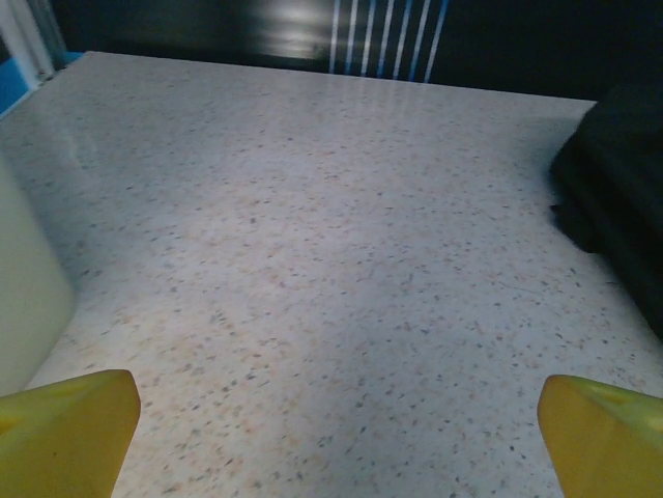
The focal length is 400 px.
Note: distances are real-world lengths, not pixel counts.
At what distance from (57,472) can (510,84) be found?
526 millimetres

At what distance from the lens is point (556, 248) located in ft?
0.893

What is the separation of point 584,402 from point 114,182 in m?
0.298

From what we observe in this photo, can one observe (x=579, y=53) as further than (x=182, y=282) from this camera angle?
Yes

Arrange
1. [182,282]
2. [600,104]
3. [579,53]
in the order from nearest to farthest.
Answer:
1. [182,282]
2. [600,104]
3. [579,53]

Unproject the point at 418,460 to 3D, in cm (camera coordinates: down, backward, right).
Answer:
(9.1, -17.2, 3.7)

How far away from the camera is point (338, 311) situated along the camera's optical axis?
222 millimetres

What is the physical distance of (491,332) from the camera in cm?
22.1

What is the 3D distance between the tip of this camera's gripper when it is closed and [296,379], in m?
0.105

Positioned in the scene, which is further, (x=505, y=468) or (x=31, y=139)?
(x=31, y=139)

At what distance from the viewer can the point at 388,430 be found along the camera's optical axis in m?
0.180

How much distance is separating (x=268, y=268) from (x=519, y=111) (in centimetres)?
32.9

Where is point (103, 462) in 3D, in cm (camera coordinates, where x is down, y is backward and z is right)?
(4.4, -8.2, -4.7)

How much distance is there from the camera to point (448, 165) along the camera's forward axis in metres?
0.332

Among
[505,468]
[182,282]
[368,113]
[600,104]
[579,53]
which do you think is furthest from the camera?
[579,53]

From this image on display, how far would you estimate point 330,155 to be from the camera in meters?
0.328

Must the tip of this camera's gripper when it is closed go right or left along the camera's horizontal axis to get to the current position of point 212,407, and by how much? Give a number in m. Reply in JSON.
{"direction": "left", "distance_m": 0.055}

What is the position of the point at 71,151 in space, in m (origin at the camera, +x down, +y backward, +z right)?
(-0.073, -0.303, -0.197)

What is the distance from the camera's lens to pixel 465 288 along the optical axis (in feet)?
0.791

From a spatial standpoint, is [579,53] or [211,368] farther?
[579,53]

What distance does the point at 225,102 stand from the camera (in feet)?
1.230

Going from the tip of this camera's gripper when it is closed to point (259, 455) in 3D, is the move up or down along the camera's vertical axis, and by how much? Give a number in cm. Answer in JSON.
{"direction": "down", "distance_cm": 5.3}

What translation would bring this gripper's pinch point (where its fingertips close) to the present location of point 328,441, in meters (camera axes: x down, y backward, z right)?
(0.050, -0.081, -0.002)

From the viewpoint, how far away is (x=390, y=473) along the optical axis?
0.167 meters

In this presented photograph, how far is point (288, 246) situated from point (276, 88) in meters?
0.220

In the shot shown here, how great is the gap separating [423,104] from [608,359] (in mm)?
286

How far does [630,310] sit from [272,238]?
22.2 cm
